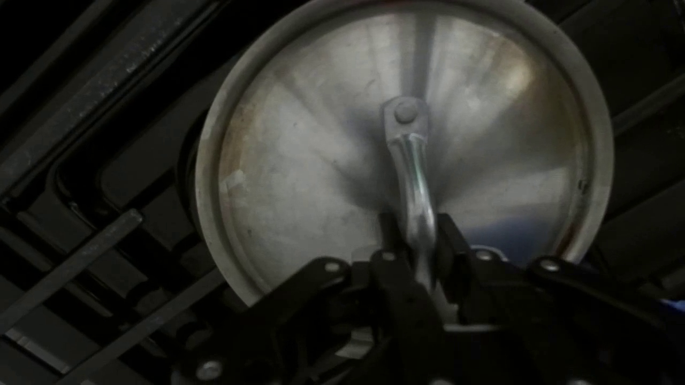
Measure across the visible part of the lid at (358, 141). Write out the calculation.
True size ≈ 17.3 cm
Endpoints: (197, 163), (607, 109)
Apparent size = sqrt((607 - 197)^2 + (163 - 109)^2) = 414 px
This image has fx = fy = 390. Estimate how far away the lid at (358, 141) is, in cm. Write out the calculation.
Depth = focal length * true size / apparent size = 390 * 17.3 / 414 = 16.3 cm
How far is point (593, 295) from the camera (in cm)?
10.6
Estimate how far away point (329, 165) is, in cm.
17.3
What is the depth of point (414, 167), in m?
0.158
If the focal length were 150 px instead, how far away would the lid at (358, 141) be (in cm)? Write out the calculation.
Depth = focal length * true size / apparent size = 150 * 17.3 / 414 = 6.3 cm
